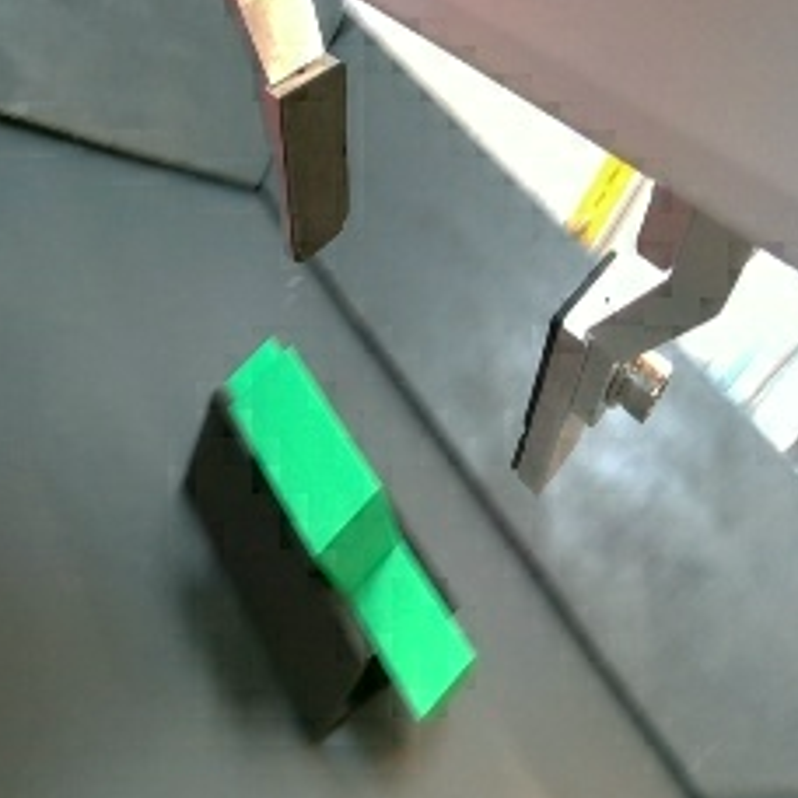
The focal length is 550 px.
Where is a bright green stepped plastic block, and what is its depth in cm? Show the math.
Location: (323, 484)
Edge pixels: (309, 552), (387, 505)
Size in the image = √((387 − 309)² + (552 − 505)²) = 91 px
Physical size ≈ 3.3 cm
Depth = focal length × physical size / size in the image = 550 × 3.3 / 91 = 19.9 cm
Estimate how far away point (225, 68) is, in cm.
52.1
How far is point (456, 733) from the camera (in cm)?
28.1
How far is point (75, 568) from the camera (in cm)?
22.3
